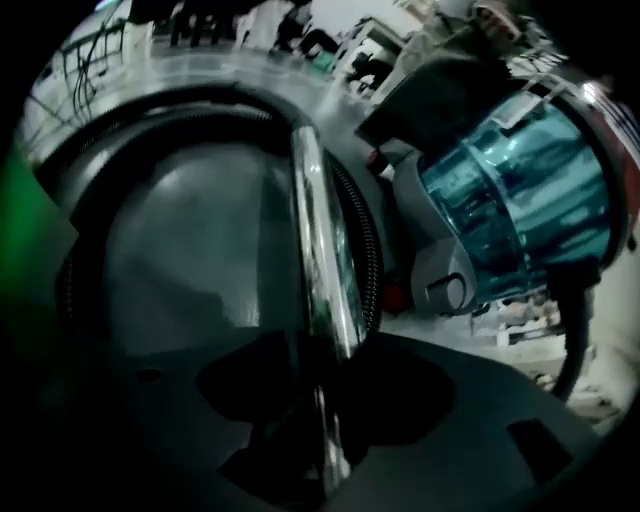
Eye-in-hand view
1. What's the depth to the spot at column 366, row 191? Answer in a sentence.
That's 11.3 inches.
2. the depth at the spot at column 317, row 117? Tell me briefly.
Roughly 12.8 inches from the viewpoint.
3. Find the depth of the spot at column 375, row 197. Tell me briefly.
Maybe 11.5 inches.
